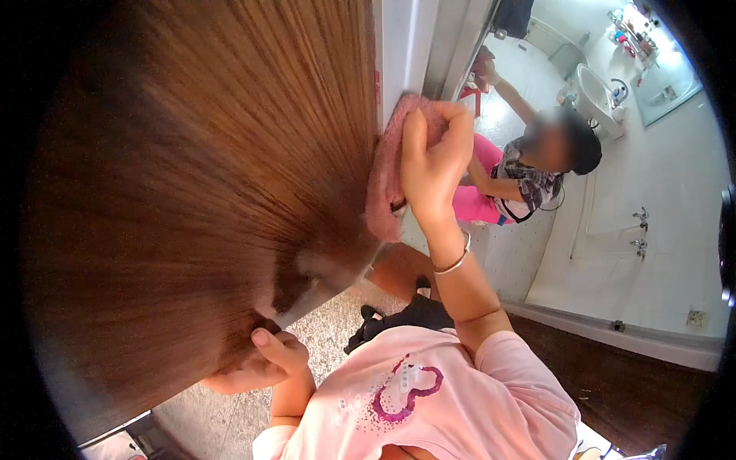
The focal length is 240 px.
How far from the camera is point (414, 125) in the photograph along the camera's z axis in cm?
18.9

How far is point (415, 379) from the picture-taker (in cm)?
24.0

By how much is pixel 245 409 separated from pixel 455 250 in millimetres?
2175

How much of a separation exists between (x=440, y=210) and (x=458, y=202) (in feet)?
3.593

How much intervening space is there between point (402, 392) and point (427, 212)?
7.94 inches

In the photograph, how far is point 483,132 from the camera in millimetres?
1546

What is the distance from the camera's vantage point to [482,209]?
3.957 ft

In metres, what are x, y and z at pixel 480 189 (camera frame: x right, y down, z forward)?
(0.531, -0.285, 1.118)

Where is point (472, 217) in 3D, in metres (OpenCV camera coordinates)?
(0.545, -0.157, 1.288)

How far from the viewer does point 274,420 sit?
31.0cm

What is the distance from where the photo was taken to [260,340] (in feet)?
0.550

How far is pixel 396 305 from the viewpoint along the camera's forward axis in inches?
57.72

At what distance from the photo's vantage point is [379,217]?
0.948 feet

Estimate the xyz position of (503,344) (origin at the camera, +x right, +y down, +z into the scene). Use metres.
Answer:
(0.151, 0.120, 0.237)

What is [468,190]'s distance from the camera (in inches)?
45.69
